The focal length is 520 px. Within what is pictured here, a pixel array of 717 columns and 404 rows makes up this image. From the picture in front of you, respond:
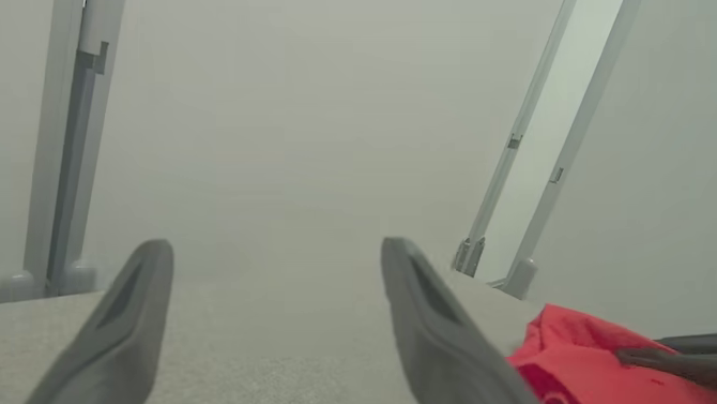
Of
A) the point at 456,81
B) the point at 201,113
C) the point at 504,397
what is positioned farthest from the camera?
the point at 456,81

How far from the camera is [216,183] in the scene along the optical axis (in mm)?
693

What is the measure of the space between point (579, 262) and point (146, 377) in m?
1.142

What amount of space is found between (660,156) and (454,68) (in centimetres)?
40.6

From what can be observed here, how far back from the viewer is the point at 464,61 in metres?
1.002

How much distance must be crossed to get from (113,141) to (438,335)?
569 millimetres

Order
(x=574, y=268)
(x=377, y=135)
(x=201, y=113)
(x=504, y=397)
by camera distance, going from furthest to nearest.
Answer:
1. (x=574, y=268)
2. (x=377, y=135)
3. (x=201, y=113)
4. (x=504, y=397)

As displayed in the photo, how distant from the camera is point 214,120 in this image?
65.4cm

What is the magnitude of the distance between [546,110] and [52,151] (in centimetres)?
101.0

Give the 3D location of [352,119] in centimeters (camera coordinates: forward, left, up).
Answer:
(84.0, 1.1, 13.0)

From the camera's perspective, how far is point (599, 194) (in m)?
1.094

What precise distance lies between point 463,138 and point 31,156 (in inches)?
32.10

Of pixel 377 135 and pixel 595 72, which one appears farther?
pixel 595 72

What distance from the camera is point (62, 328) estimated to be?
0.904 ft

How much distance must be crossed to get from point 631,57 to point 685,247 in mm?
371

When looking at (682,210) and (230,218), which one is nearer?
(230,218)

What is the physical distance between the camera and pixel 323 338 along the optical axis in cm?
35.6

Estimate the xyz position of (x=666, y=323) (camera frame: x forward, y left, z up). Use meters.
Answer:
(1.002, -0.546, -0.218)

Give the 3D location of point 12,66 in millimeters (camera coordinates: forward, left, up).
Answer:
(453, 323, 128)

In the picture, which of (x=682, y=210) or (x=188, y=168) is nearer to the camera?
(x=188, y=168)

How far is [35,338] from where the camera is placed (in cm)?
25.9

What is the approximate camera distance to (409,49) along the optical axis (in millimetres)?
875

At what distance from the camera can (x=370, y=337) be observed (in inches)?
15.07
